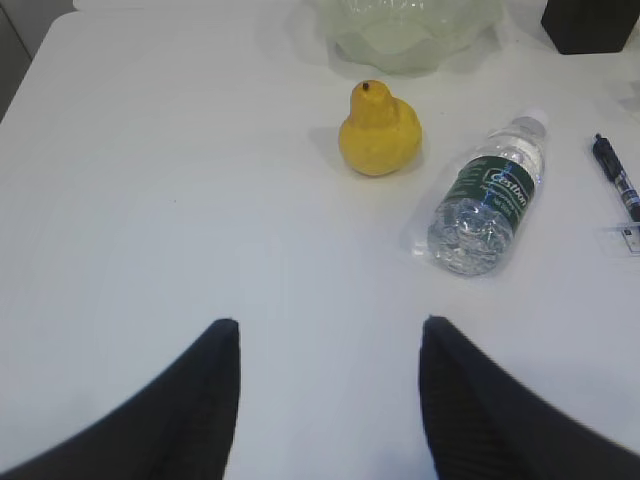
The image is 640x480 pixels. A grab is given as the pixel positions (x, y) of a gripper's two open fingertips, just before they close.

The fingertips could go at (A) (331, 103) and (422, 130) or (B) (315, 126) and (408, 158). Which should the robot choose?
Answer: A

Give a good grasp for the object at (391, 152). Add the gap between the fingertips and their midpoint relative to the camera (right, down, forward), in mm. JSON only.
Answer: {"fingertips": [[339, 118], [410, 97]], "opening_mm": 69, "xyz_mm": [48, -102, 431]}

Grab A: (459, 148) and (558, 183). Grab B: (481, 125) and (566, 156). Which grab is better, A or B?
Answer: A

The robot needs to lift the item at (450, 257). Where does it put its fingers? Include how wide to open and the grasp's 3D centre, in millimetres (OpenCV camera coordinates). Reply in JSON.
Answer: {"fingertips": [[454, 163], [547, 199]], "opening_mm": 80, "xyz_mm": [151, -36, 417]}

